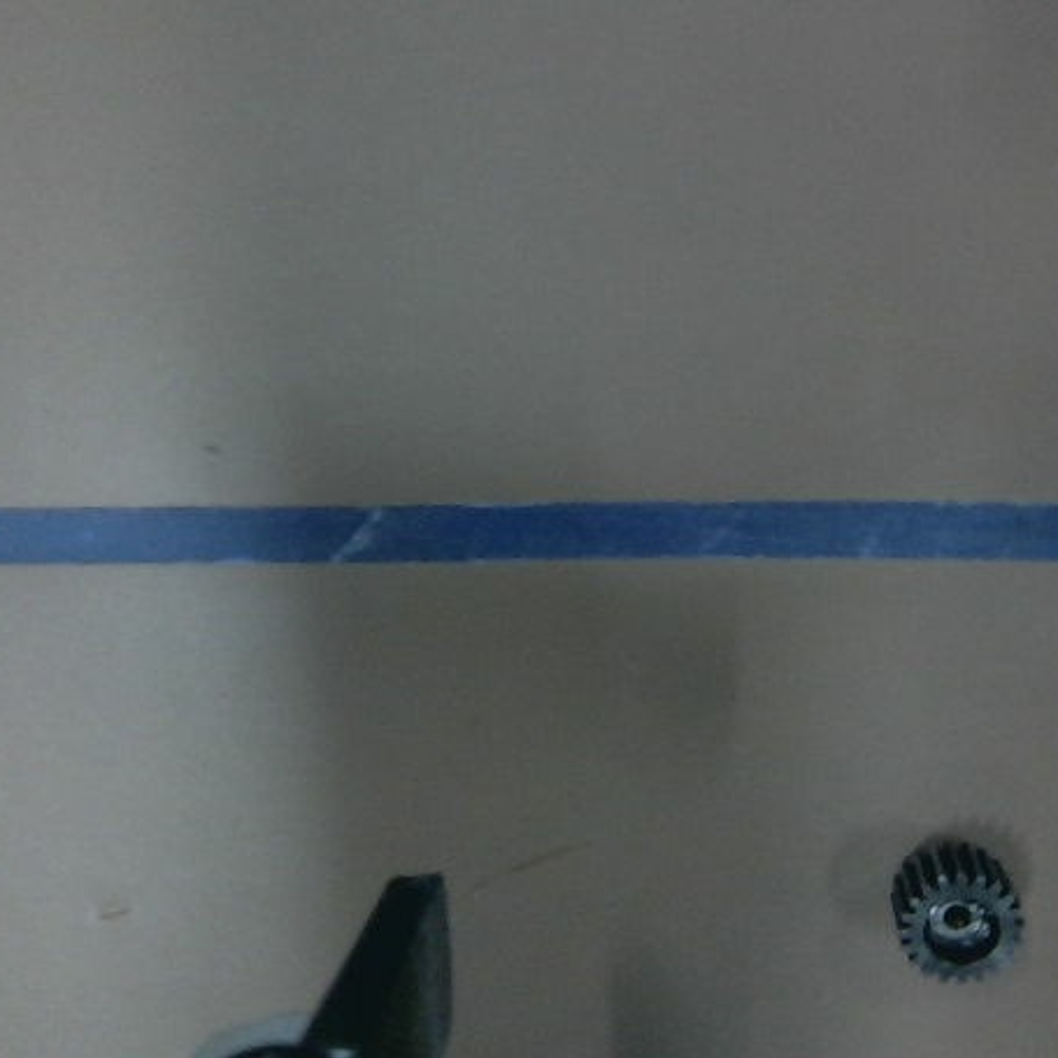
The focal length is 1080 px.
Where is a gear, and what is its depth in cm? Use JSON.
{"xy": [954, 903], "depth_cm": 19.1}
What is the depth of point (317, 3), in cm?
16.8
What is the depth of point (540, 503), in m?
0.184
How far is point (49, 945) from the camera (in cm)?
20.6
